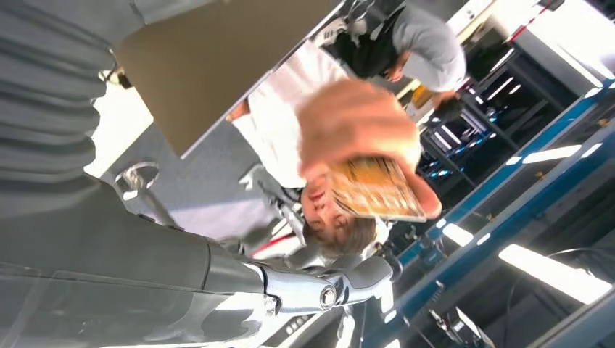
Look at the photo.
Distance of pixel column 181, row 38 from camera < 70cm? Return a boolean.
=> True
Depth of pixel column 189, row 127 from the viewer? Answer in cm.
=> 31.4cm.
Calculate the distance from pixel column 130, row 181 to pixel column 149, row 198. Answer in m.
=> 0.165m.
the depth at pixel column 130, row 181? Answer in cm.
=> 201.4cm.
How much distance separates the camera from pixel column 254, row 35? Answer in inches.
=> 12.4in.
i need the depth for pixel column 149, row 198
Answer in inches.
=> 79.2in.
